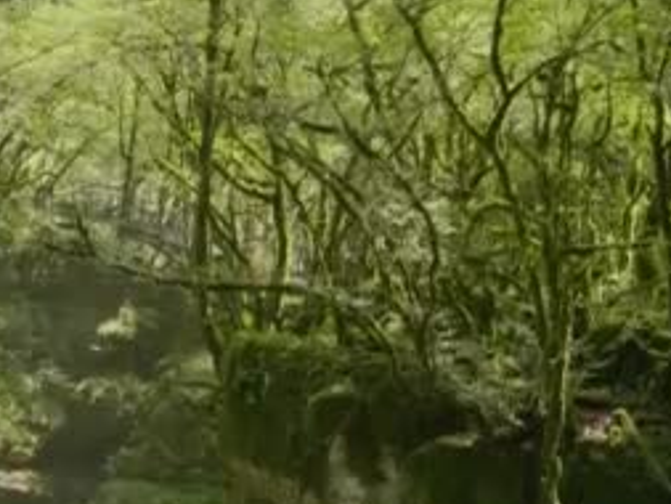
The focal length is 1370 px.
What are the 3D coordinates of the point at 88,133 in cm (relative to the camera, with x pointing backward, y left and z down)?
(-1646, 299, -144)

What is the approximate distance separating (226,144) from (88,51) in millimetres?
2932

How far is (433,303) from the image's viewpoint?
417 inches

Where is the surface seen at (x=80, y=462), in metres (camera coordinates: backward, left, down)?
(-25.32, 4.76, 3.96)

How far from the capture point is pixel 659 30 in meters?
8.32

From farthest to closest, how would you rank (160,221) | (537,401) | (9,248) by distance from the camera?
(160,221) → (9,248) → (537,401)

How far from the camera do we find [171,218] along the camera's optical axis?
85.3 feet

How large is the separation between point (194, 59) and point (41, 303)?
15.1 metres

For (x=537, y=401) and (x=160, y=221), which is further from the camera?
(x=160, y=221)

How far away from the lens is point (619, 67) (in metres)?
10.1

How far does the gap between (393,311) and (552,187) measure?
103 inches

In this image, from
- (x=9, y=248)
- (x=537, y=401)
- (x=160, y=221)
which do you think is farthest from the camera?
(x=160, y=221)

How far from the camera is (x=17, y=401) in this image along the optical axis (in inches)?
845

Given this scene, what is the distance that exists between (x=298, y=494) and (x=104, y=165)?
8.80 m

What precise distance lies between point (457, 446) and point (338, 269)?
448 centimetres

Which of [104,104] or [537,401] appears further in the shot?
[104,104]

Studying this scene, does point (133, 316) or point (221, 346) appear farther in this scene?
point (133, 316)

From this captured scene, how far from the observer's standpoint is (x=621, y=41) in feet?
31.8

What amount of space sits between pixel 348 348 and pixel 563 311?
366 cm

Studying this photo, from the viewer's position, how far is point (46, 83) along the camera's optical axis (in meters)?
12.0

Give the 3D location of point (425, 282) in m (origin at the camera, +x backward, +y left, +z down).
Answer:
(-11.83, -0.76, 0.26)

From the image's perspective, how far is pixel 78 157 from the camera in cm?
1832

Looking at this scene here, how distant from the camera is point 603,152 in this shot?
13.1 metres
